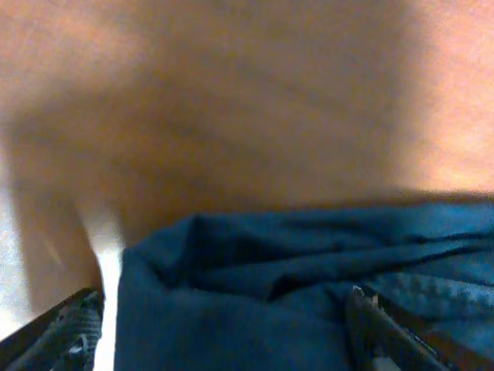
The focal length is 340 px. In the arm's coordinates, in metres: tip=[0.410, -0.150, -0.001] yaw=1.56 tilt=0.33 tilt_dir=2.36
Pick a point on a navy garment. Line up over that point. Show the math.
Navy garment: at (305, 272)
Going straight down, the gripper lands at: (220, 304)
Offset right in the picture ≈ 0.028 m
Offset up in the picture ≈ 0.004 m
Picture right, in the arm's axes = (cos(yaw), sin(yaw)) = (cos(1.56), sin(1.56)) = (0.011, 1.000)
Picture up, in the arm's axes = (-sin(yaw), cos(yaw)) = (-1.000, 0.011)
Move = offset right × picture right + offset up × picture up = 0.028 × (0.011, 1.000) + 0.004 × (-1.000, 0.011) = (-0.004, 0.028) m
New position = tip + move = (0.410, -0.150) + (-0.004, 0.028) = (0.406, -0.122) m
Distance to move = √((-0.004)² + 0.028²) = 0.028 m
Lined up before moving (within 0.02 m)? 0.028 ≥ 0.02, so no
